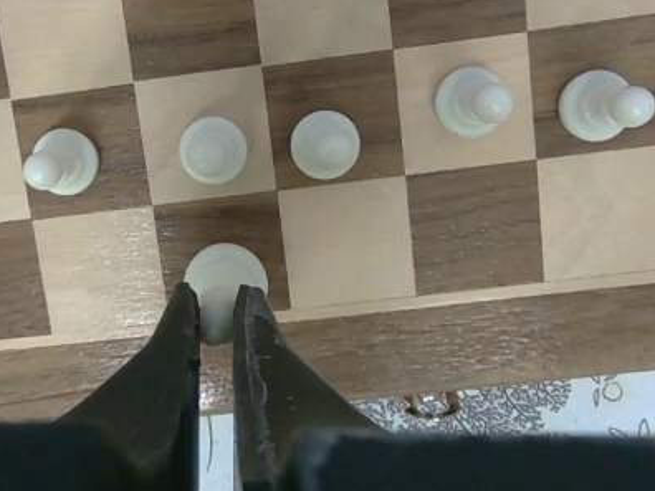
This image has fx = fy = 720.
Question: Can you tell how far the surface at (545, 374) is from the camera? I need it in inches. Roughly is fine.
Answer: The distance from the camera to the surface at (545, 374) is 7 inches.

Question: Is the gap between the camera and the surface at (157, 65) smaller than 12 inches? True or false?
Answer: True.

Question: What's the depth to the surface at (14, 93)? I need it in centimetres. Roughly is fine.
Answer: The surface at (14, 93) lies at roughly 16 centimetres from the camera.

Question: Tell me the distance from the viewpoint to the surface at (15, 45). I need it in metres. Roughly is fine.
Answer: The surface at (15, 45) is at a depth of 0.16 metres.

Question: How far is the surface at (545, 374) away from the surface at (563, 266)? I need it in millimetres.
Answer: Taking depth into account, the surface at (545, 374) and the surface at (563, 266) are 27 millimetres apart.

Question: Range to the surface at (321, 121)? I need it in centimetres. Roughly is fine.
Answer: Along the camera's viewing axis, the surface at (321, 121) is 16 centimetres out.

